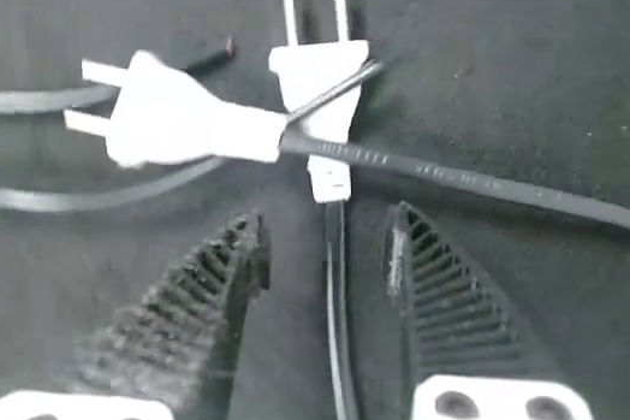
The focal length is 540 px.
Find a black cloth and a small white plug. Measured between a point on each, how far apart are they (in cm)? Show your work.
Black cloth: pixel (534, 5), depth ~ 14.0 cm
Small white plug: pixel (168, 122), depth ~ 13.2 cm
Gap in the image plane ~ 9.6 cm
Depth gap = 14.0 - 13.2 = 0.8 cm
Total distance = sqrt(gap in the image plane**2 + depth gap**2) = sqrt(9.6**2 + 0.8**2) = 9.6 cm
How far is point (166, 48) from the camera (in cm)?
14.6
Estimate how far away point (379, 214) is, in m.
0.141
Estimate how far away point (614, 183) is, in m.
0.137
